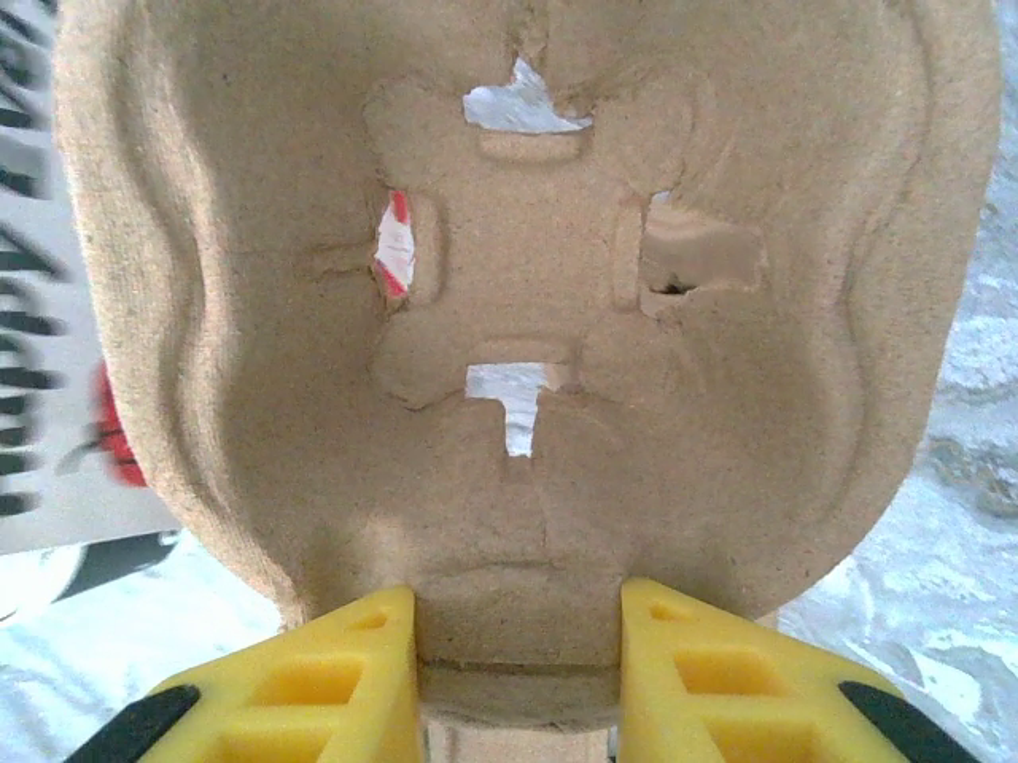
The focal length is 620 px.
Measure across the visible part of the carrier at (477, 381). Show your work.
Real size: about 10.7 cm
Opposite edges: (112, 381), (934, 381)
Size in pixels = 934 - 112 = 822 px
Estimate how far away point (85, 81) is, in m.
0.07
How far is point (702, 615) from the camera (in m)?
0.08
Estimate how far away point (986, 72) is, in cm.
7.0
